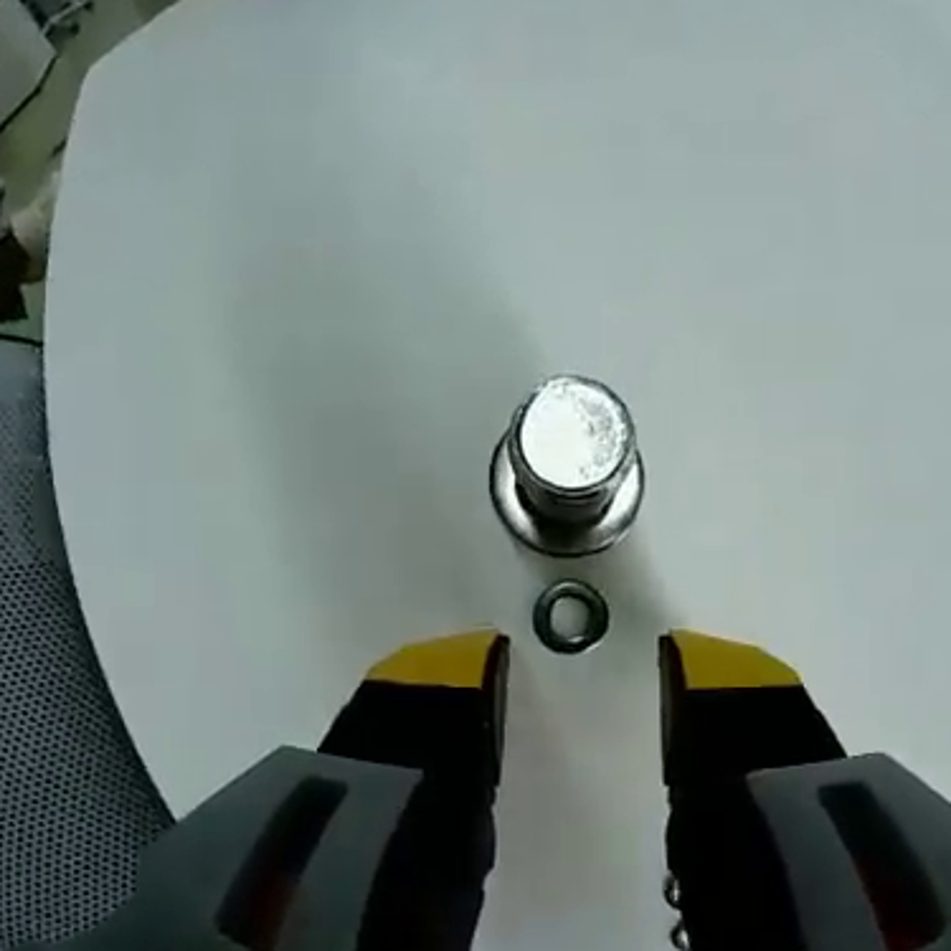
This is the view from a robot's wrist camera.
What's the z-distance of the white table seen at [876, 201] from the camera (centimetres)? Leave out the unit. 17.1
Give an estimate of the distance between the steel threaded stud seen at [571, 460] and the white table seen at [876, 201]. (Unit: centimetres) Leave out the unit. 17.7
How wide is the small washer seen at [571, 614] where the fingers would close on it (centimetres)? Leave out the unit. 1.9
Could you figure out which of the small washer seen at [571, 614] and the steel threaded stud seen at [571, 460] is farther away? small washer
